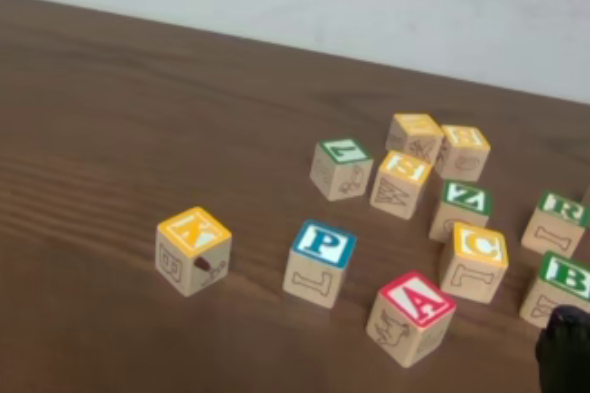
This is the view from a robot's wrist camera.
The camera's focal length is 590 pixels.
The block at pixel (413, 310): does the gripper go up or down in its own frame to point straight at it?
down
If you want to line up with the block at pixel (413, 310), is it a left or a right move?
right
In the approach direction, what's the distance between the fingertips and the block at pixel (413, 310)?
149mm
